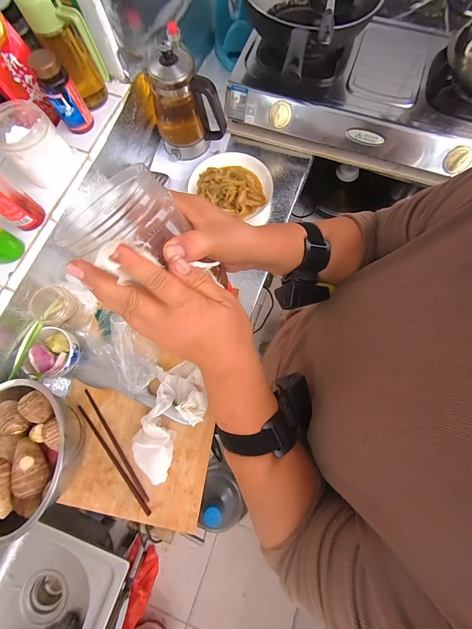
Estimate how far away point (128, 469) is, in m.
0.511
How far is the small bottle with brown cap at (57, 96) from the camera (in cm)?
48.7
